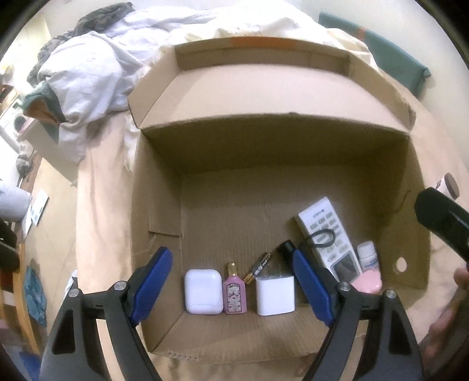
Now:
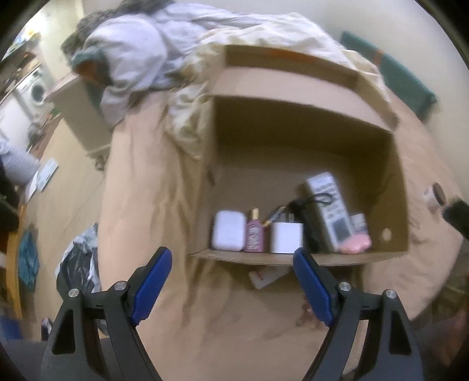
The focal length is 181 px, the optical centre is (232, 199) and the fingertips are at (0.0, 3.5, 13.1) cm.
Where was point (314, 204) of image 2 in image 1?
[311, 247]
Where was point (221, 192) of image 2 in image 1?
[189, 243]
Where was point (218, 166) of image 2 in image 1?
[180, 210]
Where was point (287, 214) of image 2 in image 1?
[276, 265]
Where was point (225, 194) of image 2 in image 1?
[194, 246]
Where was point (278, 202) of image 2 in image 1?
[263, 249]
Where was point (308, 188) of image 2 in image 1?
[302, 225]
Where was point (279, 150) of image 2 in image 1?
[259, 174]
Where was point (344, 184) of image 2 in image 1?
[348, 207]
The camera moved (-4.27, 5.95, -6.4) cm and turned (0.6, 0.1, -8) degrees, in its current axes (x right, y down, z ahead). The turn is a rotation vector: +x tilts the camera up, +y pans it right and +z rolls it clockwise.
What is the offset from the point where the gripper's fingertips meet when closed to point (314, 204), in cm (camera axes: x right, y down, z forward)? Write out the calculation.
Match in image 1: (311, 247)
Lens distortion: too large to triangulate
Depth by eye ≈ 25.2 cm
Right of the camera ≈ 12.3 cm
Down from the camera ≈ 0.7 cm
Offset = (right, down, depth) - fingertips = (12.3, 0.7, 25.2) - (0.0, 3.5, 13.1) = (12.3, -2.8, 12.1) cm
Is that point where the fingertips would close? no
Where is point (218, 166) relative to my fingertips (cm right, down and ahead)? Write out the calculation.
Match in image 1: (180, 210)
Lens distortion: small
With the camera's turn undone = (180, 210) rotated by (-0.6, -0.1, 8) degrees = (178, 205)
Parallax in x = 178 - 218 = -40 px
Pixels from centre = 178 - 232 = -54 px
Depth = (focal length · move right - pixels from centre · move ahead) / parallax = (181 · (-4.27) - (-54) · (-6.4)) / (-40) = (-772.87 - 345.6) / (-40) = -1118.47 / (-40) = 28.0 cm
Right of the camera = (x - centre x) · depth / focal length = (218 - 232) · 28.0 / 181 = -2.2 cm
Down from the camera = (y - centre y) · depth / focal length = (166 - 199) · 28.0 / 181 = -5.1 cm
Offset = (right, down, depth) - fingertips = (-2.2, -5.1, 28.0) - (0.0, 3.5, 13.1) = (-2.2, -8.6, 14.9) cm
Is that point where the fingertips would close? no
